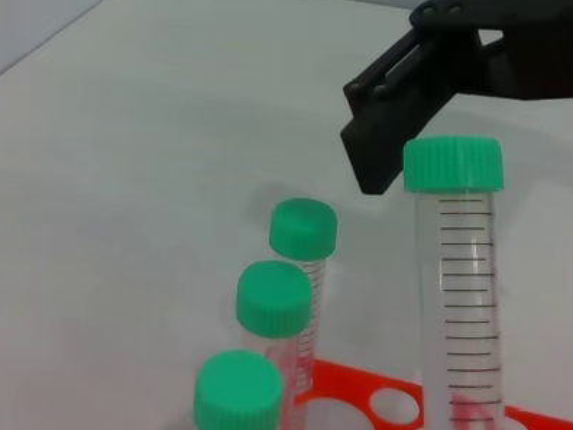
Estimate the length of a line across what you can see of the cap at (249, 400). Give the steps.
Real size: about 2.0 cm
Edge pixels: (194, 394), (279, 404)
Apparent size = sqrt((279 - 194)^2 + (404 - 394)^2) = 86 px
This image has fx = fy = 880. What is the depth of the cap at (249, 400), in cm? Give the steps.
Distance from the camera = focal length * real size / apparent size = 880 * 2.0 / 86 = 20.5 cm
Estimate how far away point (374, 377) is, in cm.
30.6
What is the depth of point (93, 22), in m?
0.696
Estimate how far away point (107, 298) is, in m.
0.411
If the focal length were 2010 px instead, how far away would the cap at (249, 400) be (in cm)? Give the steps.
Distance from the camera = focal length * real size / apparent size = 2010 * 2.0 / 86 = 46.7 cm
